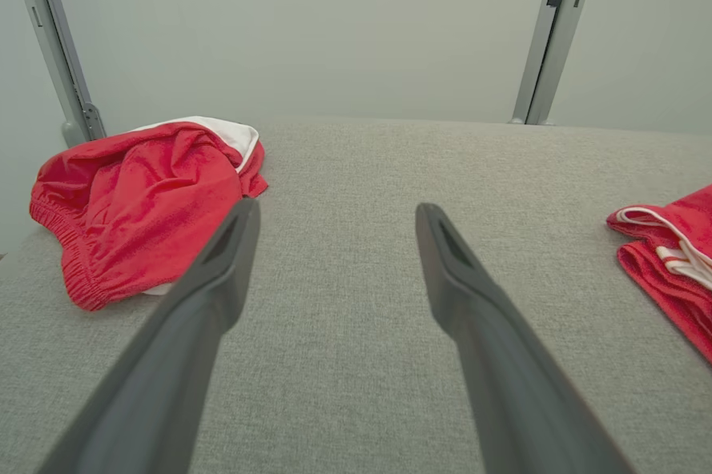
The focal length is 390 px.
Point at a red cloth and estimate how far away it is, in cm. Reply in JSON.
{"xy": [152, 223], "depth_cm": 25.3}
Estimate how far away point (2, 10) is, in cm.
62.5
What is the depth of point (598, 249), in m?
0.279
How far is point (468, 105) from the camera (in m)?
0.842
